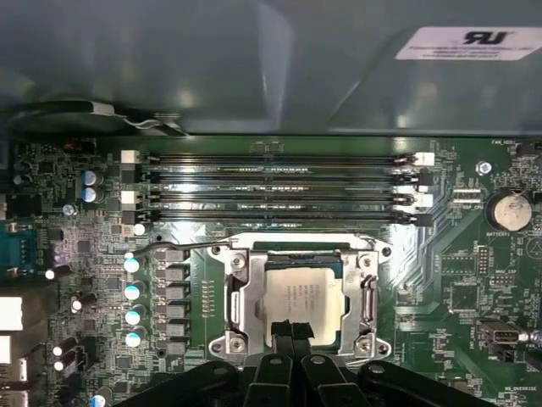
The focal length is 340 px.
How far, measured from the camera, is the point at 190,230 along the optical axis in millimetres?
188

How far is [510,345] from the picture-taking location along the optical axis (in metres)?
0.183

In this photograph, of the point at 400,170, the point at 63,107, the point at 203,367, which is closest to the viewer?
the point at 203,367

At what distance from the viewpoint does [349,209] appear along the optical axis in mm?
186

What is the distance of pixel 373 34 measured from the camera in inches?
2.77

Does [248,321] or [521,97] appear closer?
[521,97]

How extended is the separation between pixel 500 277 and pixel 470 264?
0.019 meters

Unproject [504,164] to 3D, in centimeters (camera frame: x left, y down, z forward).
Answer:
(-13.0, -2.4, 18.5)

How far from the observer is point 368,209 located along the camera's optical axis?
18.5 centimetres

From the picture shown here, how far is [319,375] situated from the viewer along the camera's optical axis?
0.104m

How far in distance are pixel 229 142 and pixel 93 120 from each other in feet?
0.221

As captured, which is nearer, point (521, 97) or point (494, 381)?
point (521, 97)

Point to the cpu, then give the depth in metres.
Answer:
[305, 291], 0.181 metres

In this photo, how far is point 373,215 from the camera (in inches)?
7.30

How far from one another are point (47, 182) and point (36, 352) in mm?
95

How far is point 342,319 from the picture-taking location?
0.600 ft

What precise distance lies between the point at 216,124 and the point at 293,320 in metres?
0.113

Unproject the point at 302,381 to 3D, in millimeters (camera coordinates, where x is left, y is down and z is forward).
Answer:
(-11, 58, 111)
